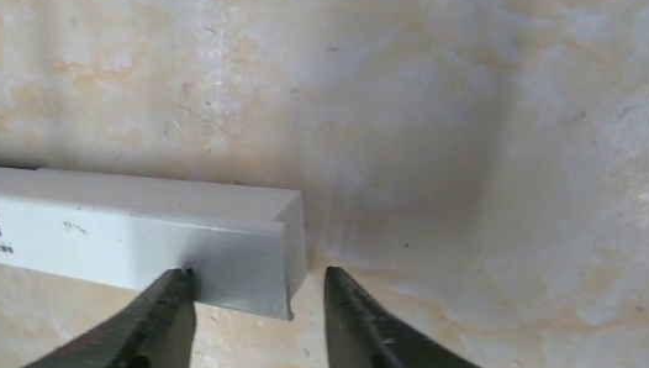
- What depth does the camera see the point at x=196, y=283 at (mm)?
- Roughly 146 millimeters.
- Please tell me the depth of the point at x=415, y=0 as seen from the camera. Measure in mm.
- Close to 124 millimeters.
- Range to the point at x=502, y=73 (mm)?
- Around 124 millimeters.
- What is the depth value of the point at x=161, y=300 (mm)?
- That's 108 millimeters.
- I need the actual distance from the point at x=415, y=0 to the point at x=502, y=73, not the on-screen one. Measure in mm.
- Just about 25 millimeters.
- camera to the point at x=357, y=53 distance pls
Measure in mm.
- Somewhere near 133 millimeters.
- distance from the point at x=196, y=283 to the point at x=127, y=101 (mm)?
- I'd say 61 millimeters.
- Let me know the depth of the point at x=575, y=89. Measure in mm.
- Roughly 121 millimeters from the viewpoint.
